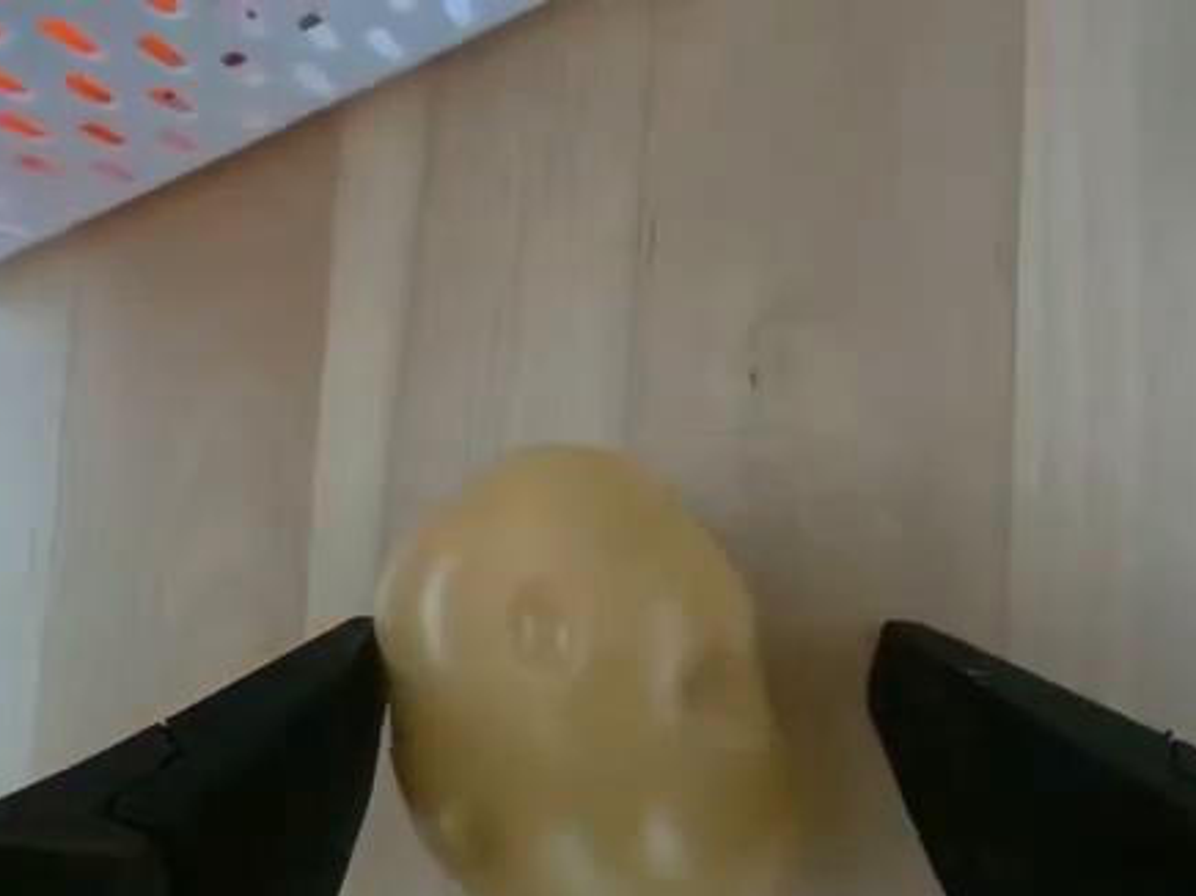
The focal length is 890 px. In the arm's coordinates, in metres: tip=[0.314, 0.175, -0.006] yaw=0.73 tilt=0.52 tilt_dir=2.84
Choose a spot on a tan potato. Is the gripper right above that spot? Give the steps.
Tan potato: pixel (592, 699)
Going straight down, the gripper lands at: (640, 658)
Error right in the image ≈ 0.000 m
Error up in the image ≈ -0.001 m
Image right, in the arm's axes = (cos(yaw), sin(yaw)) = (cos(0.73), sin(0.73)) = (0.745, 0.667)
Image up, in the arm's axes = (-sin(yaw), cos(yaw)) = (-0.667, 0.745)
Move = error right × image right + error up × image up = 0.000 × (0.745, 0.667) + (-0.001) × (-0.667, 0.745) = (0.001, -0.001) m
Target = tip + move = (0.314, 0.175) + (0.001, -0.001) = (0.315, 0.174) m
Distance to move = √(0.001² + (-0.001)²) = 0.001 m
Lined up (within 0.02 m)? 0.001 < 0.02, so yes
